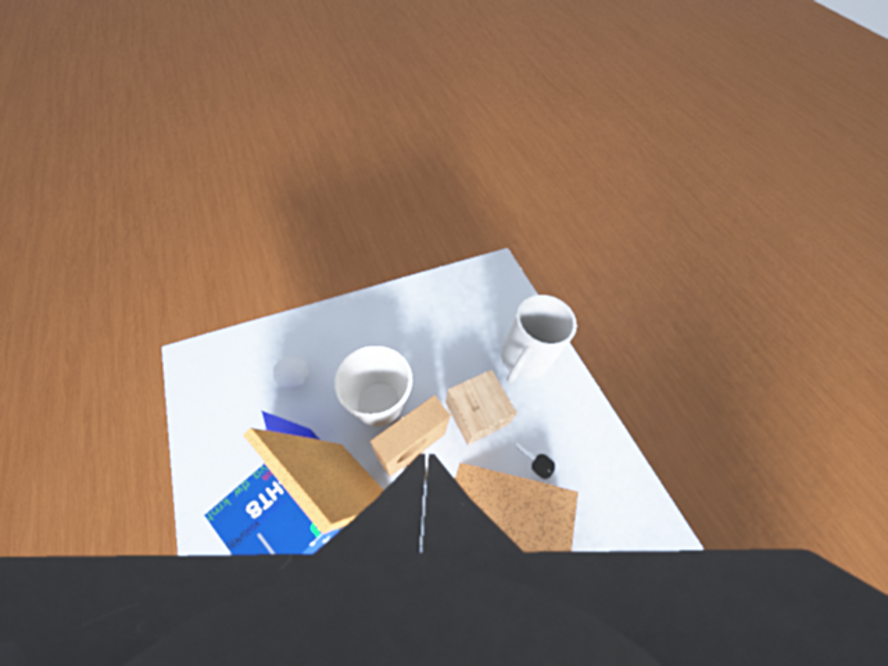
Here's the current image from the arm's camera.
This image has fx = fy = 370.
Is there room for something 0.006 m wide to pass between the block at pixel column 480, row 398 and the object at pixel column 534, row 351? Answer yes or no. yes
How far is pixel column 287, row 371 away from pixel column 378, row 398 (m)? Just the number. 0.118
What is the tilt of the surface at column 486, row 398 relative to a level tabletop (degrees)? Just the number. 0
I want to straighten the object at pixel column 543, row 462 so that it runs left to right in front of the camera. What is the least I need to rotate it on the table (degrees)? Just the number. 40
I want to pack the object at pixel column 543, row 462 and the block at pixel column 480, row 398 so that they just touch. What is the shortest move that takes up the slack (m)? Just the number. 0.025
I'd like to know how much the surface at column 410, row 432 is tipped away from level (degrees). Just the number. 0
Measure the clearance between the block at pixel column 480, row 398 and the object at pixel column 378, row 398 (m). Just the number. 0.049
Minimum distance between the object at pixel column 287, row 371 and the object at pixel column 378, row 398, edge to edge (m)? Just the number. 0.064
